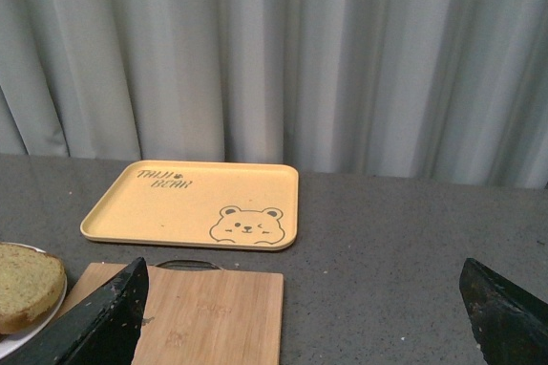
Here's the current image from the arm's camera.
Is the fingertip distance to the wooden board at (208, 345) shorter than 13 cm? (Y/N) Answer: N
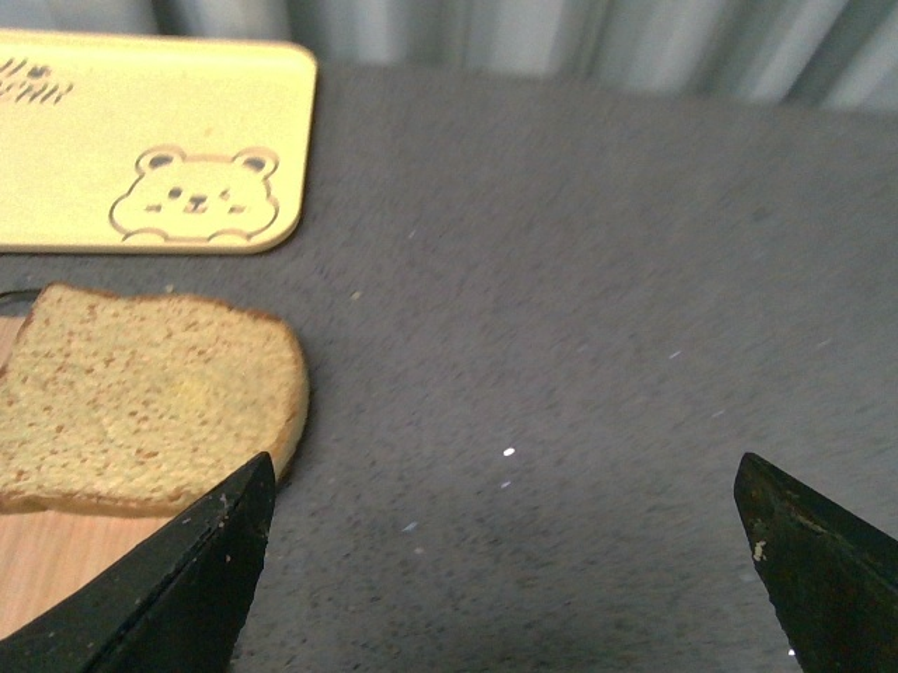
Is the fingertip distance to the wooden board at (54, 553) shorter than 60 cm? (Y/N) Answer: Y
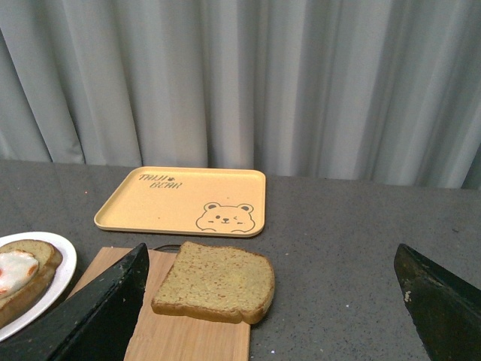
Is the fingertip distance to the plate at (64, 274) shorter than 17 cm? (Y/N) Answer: N
